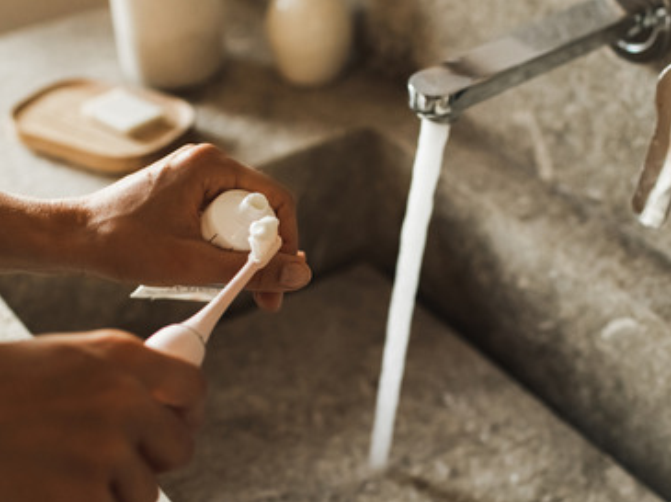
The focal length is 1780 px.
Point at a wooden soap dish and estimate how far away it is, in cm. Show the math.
Position in the image: (89, 135)
Edge pixels: (13, 120), (190, 129)
Size in the image = sqrt((190 - 13)^2 + (129 - 120)^2) = 177 px
Physical size: about 11.3 cm
Depth = focal length * physical size / size in the image = 1780 * 11.3 / 177 = 113.6 cm
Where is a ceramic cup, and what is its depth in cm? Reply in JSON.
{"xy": [168, 13], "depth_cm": 116.7}
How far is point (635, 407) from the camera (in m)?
1.06
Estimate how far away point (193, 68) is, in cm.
120.6
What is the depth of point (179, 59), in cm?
119.5
